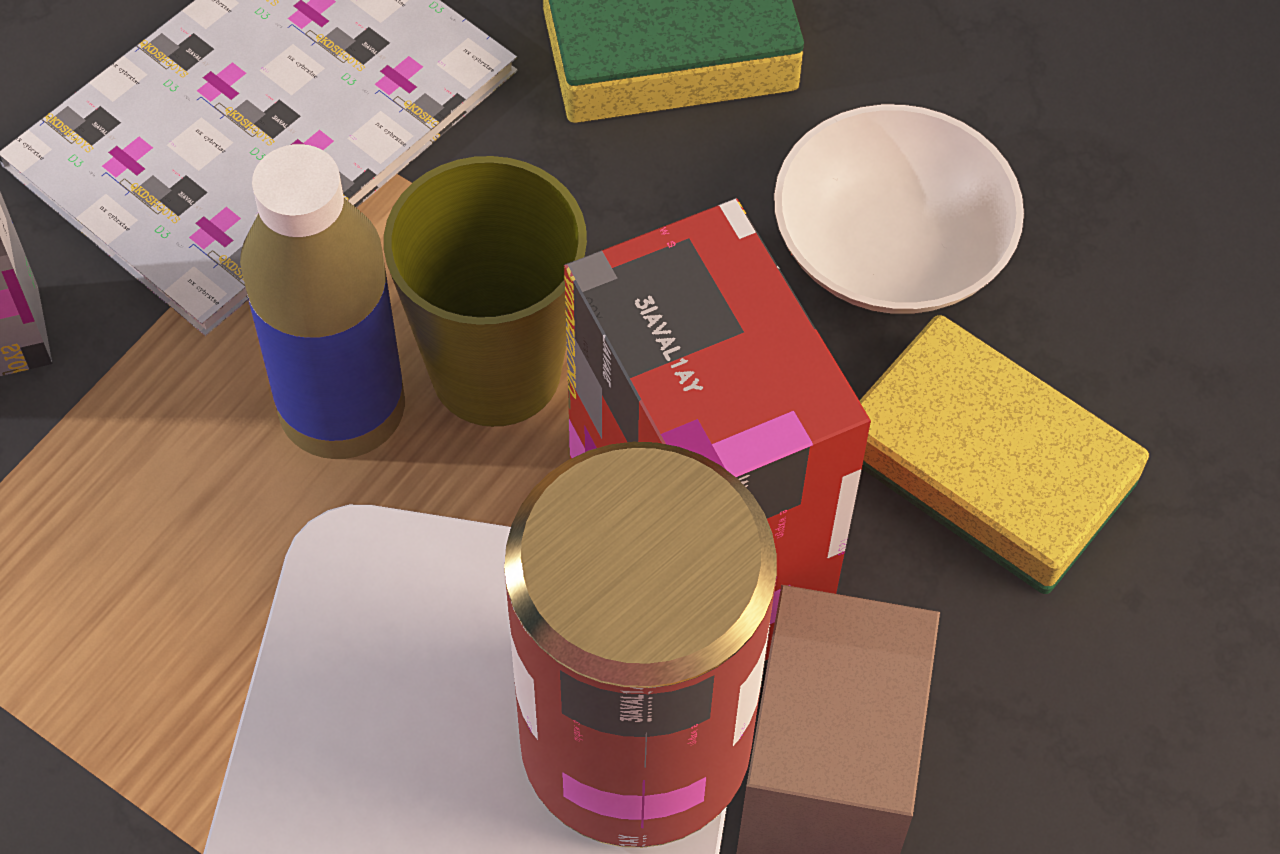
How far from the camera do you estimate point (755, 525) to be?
0.552 meters

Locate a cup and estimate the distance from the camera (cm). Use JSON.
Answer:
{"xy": [486, 267], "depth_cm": 90.6}

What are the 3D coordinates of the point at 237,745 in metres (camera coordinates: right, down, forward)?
(-0.115, 0.091, 0.652)

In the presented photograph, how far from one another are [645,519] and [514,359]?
1.015ft

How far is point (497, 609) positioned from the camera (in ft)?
2.212

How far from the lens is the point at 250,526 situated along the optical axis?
887 mm

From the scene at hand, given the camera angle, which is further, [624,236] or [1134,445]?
[624,236]

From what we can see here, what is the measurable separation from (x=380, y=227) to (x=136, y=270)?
4.03 inches

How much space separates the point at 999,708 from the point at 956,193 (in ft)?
0.754

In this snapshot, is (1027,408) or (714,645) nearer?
(714,645)

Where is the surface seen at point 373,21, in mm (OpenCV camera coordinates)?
(-117, -178, 999)

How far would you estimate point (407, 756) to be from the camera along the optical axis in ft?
2.136

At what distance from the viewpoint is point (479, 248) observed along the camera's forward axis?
89.6cm

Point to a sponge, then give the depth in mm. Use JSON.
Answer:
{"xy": [996, 453], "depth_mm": 878}

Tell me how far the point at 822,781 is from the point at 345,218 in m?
0.256

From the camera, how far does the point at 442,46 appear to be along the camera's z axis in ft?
3.257

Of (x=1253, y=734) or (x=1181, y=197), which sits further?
(x=1181, y=197)

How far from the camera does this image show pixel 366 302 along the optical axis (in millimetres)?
821

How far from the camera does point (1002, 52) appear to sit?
3.307 ft
